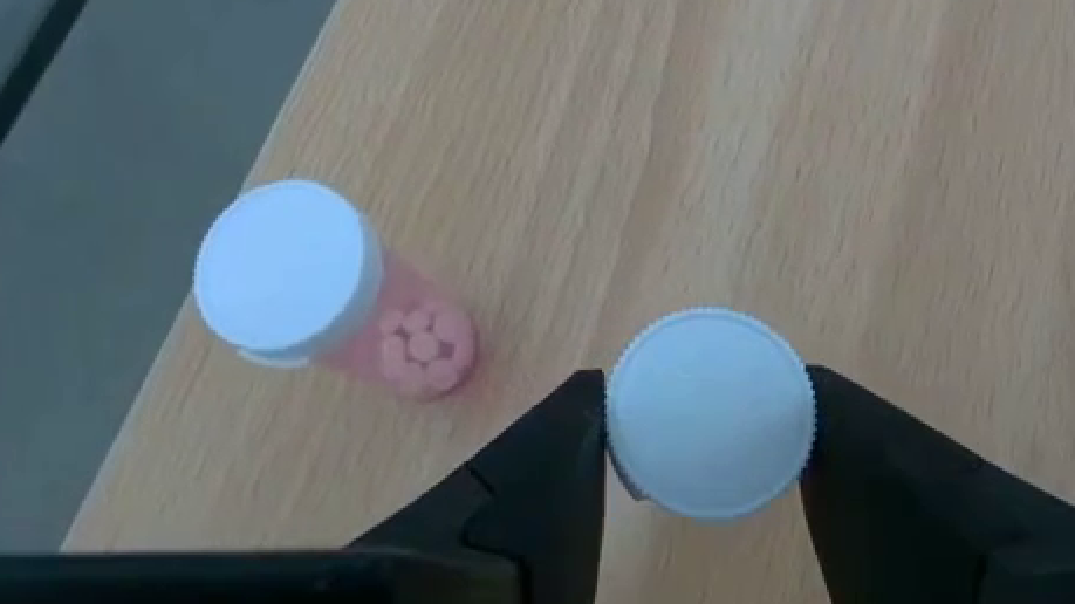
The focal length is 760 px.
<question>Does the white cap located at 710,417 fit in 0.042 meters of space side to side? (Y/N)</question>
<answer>Y</answer>
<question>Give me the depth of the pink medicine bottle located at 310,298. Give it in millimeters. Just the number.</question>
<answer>106</answer>
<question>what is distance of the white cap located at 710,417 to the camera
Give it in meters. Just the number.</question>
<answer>0.093</answer>
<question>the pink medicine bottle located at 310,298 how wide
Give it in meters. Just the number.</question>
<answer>0.022</answer>
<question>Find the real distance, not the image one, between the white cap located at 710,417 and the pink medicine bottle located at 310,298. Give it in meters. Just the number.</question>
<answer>0.058</answer>
